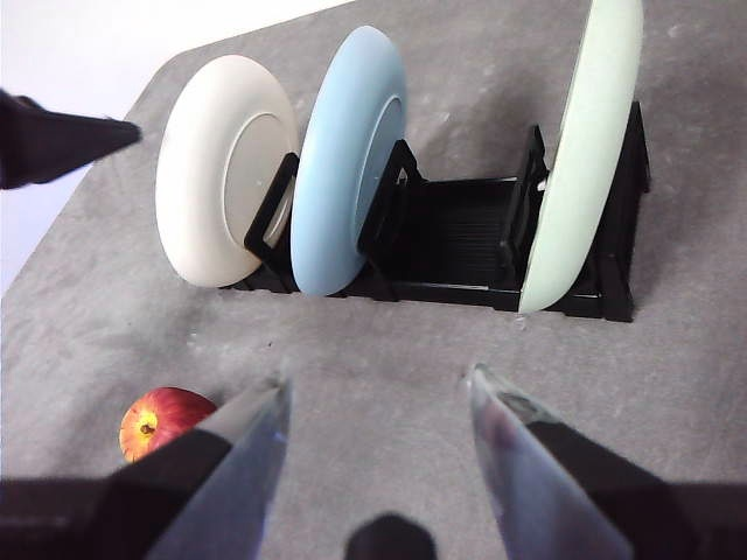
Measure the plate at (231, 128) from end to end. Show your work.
True size ≈ 18.7 cm
Edges: (186, 279), (256, 63)
Apparent size = √((256 − 186)² + (279 − 63)²) = 227 px
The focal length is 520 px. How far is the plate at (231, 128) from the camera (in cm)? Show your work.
Distance from the camera = focal length × true size / apparent size = 520 × 18.7 / 227 = 42.8 cm
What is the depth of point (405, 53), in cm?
62.7
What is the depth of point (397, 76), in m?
0.362
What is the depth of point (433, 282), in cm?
42.1
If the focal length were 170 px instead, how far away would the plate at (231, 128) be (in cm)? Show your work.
Distance from the camera = focal length × true size / apparent size = 170 × 18.7 / 227 = 14.0 cm
